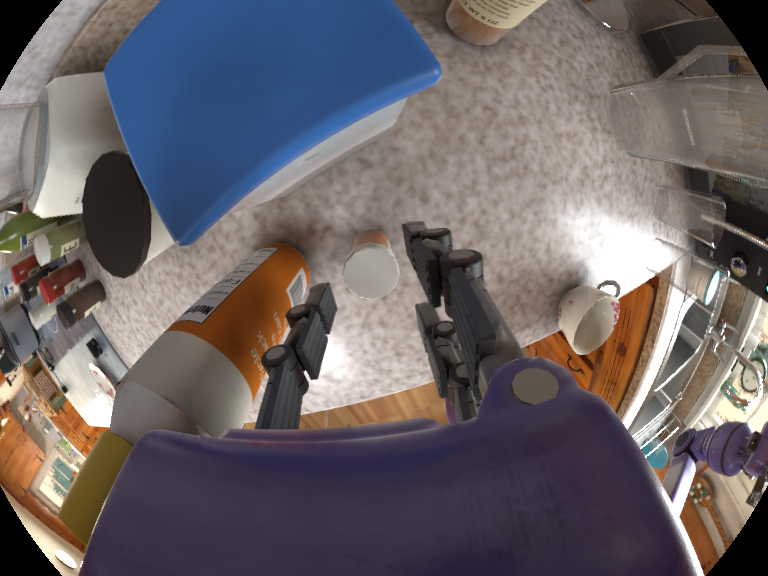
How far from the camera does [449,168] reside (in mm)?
222

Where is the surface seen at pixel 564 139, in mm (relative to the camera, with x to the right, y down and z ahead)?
(198, -163, 204)

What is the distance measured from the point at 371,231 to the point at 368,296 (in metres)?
0.07

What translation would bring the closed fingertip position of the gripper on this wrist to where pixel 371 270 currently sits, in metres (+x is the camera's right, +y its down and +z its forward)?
(-0.002, -0.021, 0.040)

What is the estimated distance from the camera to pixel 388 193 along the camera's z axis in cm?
23.1

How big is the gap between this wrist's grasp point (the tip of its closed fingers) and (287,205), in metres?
0.15

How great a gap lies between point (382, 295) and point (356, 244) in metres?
0.05

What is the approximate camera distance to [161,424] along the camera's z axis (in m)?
0.06

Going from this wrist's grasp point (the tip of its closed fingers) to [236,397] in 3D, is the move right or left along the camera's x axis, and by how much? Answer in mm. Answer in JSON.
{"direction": "left", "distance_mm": 63}

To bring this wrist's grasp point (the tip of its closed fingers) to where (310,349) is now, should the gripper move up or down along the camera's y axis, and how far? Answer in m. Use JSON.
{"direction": "down", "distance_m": 0.019}

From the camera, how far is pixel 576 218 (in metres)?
0.24

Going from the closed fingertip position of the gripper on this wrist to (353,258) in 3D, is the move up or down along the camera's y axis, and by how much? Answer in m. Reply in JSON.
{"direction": "up", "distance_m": 0.030}

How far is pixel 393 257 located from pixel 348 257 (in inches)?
1.26

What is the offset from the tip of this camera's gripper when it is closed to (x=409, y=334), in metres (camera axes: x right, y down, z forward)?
(0.037, 0.045, 0.152)

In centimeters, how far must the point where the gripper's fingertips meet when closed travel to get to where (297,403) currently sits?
7.1

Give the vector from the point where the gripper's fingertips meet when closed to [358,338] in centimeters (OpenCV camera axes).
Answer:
(-2.3, 5.0, 15.2)

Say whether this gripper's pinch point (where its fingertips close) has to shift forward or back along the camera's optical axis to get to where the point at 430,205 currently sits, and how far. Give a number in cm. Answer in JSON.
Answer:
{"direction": "forward", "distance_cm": 9.1}

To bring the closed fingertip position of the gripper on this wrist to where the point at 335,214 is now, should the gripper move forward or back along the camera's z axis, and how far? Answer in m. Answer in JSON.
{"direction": "forward", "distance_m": 0.091}

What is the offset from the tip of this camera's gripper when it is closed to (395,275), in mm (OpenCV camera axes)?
(15, -18, 42)

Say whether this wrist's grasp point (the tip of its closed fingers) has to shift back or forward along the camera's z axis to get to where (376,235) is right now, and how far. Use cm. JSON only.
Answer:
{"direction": "forward", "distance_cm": 8.0}
